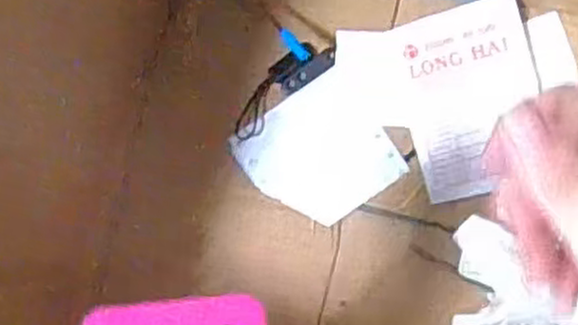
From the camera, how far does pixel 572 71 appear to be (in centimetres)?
39.9

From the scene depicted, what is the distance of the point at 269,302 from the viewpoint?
1.340ft

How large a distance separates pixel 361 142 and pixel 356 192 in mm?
28

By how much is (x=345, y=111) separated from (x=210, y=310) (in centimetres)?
24.3

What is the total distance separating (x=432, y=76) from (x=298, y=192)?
95 mm

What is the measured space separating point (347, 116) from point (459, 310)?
0.121m

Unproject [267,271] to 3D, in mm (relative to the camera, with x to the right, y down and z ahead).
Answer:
(-12, 59, 411)

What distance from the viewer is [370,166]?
41.4 cm

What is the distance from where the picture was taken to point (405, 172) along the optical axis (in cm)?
41.1

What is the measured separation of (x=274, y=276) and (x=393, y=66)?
13.0 centimetres

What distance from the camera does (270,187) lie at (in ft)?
1.374

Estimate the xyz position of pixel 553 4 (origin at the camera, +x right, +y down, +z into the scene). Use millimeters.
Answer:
(139, -83, 397)

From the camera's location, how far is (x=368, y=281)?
0.411m

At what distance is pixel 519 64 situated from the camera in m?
0.395

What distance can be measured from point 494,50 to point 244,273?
0.177 metres

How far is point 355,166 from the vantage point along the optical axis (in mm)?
416

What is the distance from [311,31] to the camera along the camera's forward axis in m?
0.423

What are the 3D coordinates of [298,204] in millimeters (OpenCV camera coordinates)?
(5, 23, 416)
